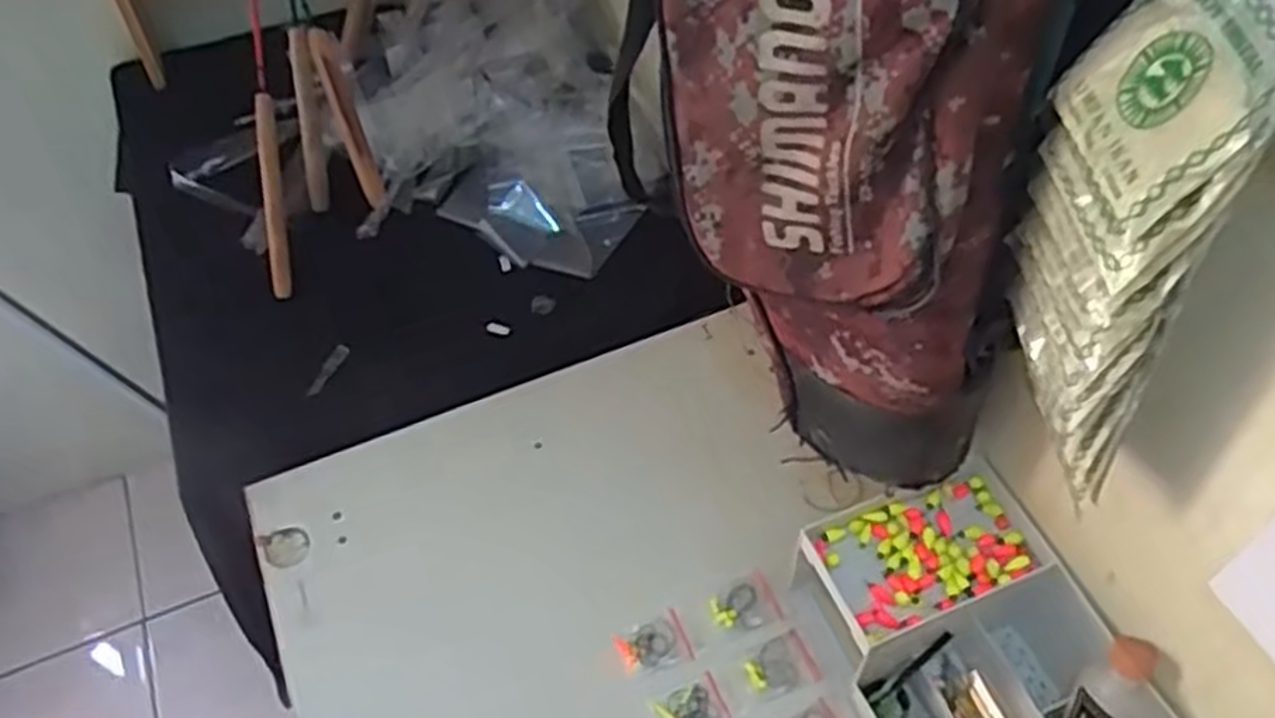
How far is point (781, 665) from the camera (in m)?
0.673
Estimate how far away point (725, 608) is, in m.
0.697
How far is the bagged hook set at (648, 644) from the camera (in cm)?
68.6
